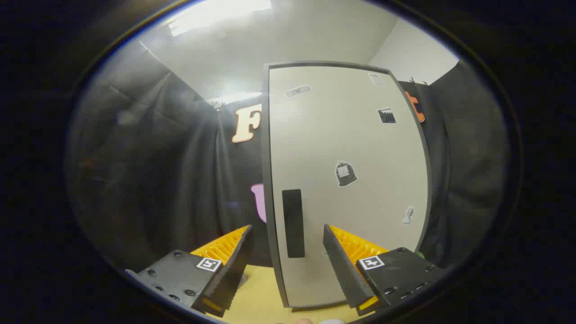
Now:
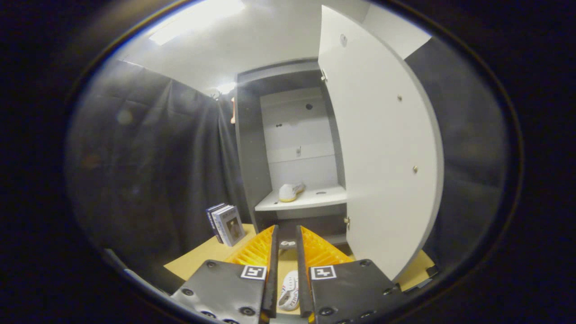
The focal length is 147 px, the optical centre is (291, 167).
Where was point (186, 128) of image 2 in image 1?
[176, 137]
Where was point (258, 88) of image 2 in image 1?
hidden
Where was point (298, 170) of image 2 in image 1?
hidden
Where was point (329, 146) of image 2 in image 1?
hidden
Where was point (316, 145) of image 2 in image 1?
hidden
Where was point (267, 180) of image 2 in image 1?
hidden
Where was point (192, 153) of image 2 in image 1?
[180, 173]
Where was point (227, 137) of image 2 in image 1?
[225, 156]
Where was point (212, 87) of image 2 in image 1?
[215, 94]
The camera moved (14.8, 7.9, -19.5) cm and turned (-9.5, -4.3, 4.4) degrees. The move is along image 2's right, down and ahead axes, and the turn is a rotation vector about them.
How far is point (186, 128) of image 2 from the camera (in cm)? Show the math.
Match in image 1: (176, 137)
Lens distortion: too large to triangulate
Depth ≈ 74.5 cm
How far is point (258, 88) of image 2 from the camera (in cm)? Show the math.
Match in image 1: hidden, so can't triangulate
Depth ≈ 53.2 cm
